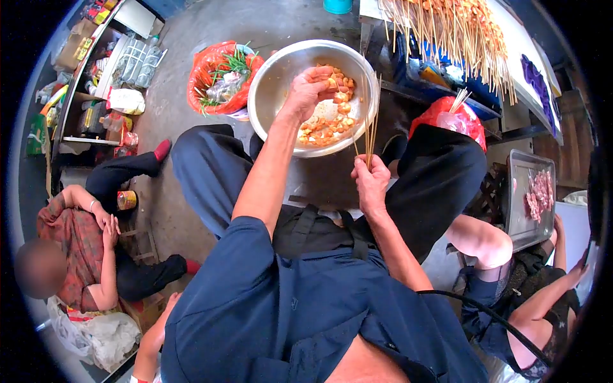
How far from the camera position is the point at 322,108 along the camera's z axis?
514mm

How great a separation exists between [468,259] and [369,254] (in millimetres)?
302

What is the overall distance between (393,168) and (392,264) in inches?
12.27

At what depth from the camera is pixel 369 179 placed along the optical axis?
1.165 feet

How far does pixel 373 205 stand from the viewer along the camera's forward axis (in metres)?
0.356

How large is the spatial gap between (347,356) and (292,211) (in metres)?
0.327

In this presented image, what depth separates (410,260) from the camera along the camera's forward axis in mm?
330

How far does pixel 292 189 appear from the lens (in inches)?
30.82

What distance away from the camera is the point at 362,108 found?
44.9cm

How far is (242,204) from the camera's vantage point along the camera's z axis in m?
0.324

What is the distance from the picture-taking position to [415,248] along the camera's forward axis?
0.391 metres

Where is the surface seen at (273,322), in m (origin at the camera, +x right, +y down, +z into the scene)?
(-0.030, 0.119, 0.156)

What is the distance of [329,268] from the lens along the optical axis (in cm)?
29.2

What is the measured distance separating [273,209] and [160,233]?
926 mm

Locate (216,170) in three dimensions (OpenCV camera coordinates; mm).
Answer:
(-160, -46, 324)

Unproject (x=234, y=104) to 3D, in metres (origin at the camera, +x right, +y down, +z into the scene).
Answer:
(-0.210, -0.273, 0.508)

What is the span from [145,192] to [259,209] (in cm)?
98.0
